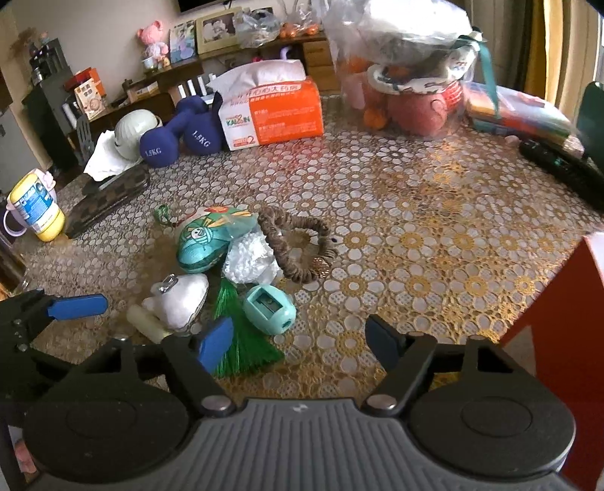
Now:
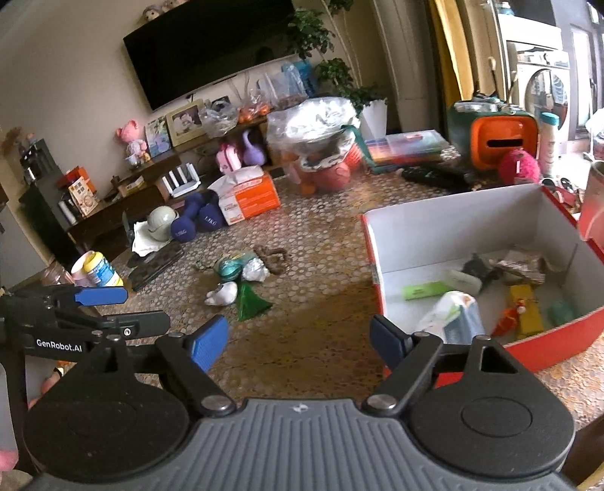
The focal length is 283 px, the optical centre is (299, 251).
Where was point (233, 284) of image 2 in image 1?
[199, 282]
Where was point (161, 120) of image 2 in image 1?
[190, 24]
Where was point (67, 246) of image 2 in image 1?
[66, 151]
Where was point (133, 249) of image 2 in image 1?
[86, 170]
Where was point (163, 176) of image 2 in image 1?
[180, 85]
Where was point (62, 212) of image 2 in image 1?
[65, 115]
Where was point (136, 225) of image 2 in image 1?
[104, 135]
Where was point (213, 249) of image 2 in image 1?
[193, 188]
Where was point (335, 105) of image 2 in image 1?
[445, 9]
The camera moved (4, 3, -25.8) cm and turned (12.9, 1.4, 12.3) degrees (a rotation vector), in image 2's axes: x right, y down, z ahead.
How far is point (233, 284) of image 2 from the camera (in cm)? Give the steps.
Match in image 1: (199, 282)
Lens distortion: small
With the camera's turn undone = (199, 282) rotated by (-12.9, -1.4, -12.3) degrees = (201, 373)
Disparity in y = 373 - 284 = 89 px
Pixels from centre = 373 - 251 = 122 px
Depth = (focal length * move down - pixels from centre * move ahead) / disparity = (283 * 3 - 122 * (-25.8)) / 89 = (849 - (-3147.6)) / 89 = 3996.6 / 89 = 44.9 cm
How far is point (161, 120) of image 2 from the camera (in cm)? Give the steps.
Match in image 1: (190, 24)
Lens distortion: too large to triangulate
Depth by eye: about 181.4 cm
